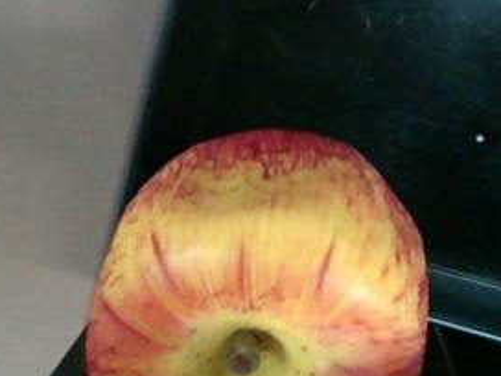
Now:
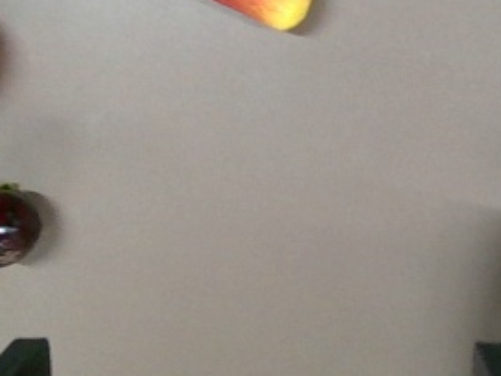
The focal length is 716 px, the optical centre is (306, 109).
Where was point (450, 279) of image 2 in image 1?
out of view
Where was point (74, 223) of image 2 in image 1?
out of view
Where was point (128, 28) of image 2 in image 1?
out of view
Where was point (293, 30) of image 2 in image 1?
out of view
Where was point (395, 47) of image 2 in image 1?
out of view
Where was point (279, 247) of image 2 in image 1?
out of view
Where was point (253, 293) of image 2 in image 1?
out of view
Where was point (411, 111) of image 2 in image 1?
out of view
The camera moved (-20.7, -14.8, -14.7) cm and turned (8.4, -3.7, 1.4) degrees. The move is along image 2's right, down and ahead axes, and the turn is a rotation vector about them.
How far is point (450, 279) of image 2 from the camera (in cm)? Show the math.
Same point in image 1: out of view, so can't triangulate
Estimated depth ≈ 54.1 cm
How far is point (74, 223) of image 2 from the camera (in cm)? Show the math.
Same point in image 1: out of view, so can't triangulate
Estimated depth ≈ 57.6 cm
